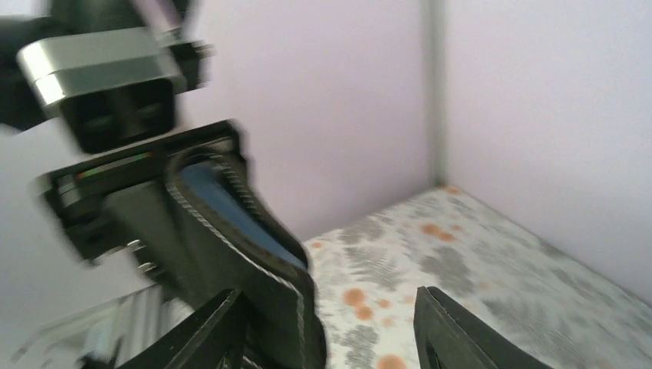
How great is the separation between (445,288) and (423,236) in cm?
14.4

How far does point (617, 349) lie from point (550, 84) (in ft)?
1.29

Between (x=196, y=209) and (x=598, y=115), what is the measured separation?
57.8 cm

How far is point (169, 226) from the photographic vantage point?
145 mm

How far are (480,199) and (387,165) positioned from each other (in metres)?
0.23

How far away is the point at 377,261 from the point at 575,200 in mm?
361

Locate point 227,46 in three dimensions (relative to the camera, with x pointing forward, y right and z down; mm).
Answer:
(582, -172, -242)

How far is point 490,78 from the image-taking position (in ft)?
2.04

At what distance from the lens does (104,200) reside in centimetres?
14.9

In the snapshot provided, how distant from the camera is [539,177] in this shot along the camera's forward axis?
0.60 m

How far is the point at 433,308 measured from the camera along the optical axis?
8.1 centimetres

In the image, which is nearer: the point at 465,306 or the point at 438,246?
the point at 465,306

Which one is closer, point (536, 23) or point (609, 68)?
point (609, 68)

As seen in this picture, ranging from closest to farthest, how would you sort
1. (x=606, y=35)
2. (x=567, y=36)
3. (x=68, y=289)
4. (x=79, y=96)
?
(x=79, y=96) → (x=606, y=35) → (x=567, y=36) → (x=68, y=289)

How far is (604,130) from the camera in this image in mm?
467

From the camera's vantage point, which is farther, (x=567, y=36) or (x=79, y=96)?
(x=567, y=36)

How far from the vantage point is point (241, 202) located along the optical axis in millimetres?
104

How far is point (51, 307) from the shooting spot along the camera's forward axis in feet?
2.18

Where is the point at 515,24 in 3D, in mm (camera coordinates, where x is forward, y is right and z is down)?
(539, 311, -263)

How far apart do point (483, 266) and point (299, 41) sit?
541 millimetres

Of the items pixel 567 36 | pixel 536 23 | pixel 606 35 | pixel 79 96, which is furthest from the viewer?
pixel 536 23

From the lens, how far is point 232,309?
0.08 metres

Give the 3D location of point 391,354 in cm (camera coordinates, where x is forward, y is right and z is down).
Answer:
(49.4, 9.9, 25.7)
